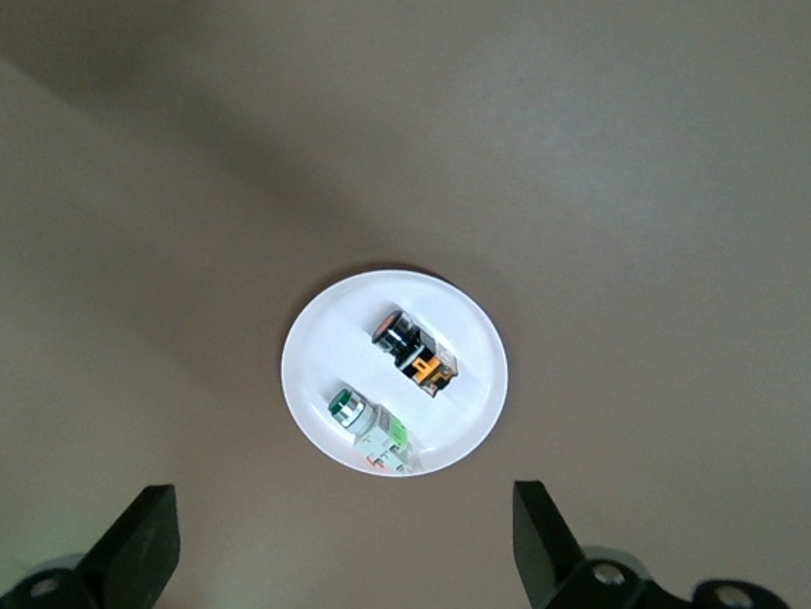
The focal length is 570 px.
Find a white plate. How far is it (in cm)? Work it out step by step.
Pixel: (331, 353)
Endpoints: (282, 373), (506, 373)
Size in the image = 506 - 282 = 224 px
Real size: about 18.4 cm
Depth = focal length * real size / size in the image = 570 * 18.4 / 224 = 46.8 cm
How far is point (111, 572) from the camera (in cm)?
11.4
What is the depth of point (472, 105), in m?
0.416
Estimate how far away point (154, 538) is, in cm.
13.4
